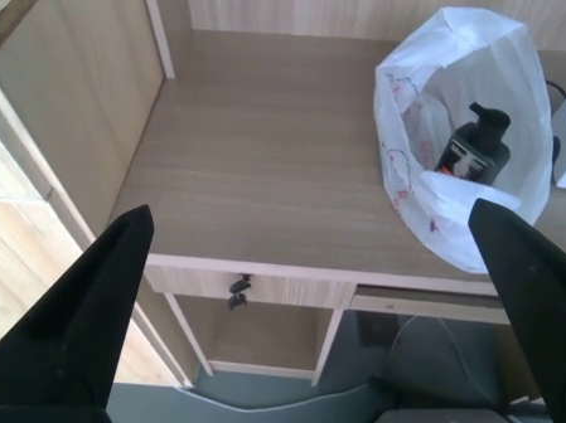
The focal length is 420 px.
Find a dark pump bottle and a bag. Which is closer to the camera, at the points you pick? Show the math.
Dark pump bottle: pixel (474, 159), depth ≈ 47.4 cm
Bag: pixel (465, 62), depth ≈ 61.1 cm
Depths: 47.4 < 61.1
Closer to the camera: dark pump bottle
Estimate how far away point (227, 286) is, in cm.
58.3
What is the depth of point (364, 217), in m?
0.54
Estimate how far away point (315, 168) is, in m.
0.58
